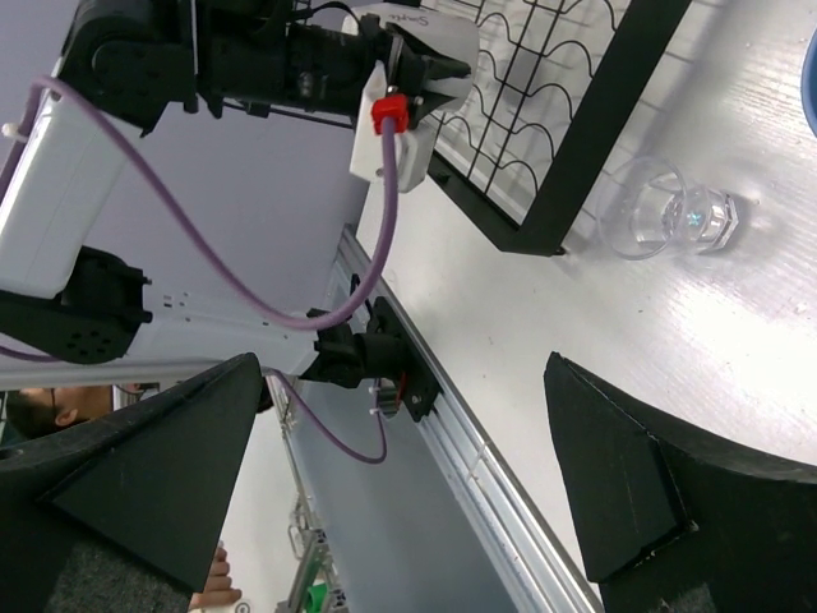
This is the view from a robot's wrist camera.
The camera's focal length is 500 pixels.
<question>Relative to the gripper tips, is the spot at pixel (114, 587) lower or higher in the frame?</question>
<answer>lower</answer>
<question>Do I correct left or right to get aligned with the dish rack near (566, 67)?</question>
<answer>right</answer>
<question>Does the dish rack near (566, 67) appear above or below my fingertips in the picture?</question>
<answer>above</answer>
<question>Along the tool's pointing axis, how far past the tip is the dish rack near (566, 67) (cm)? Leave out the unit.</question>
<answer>37.6</answer>
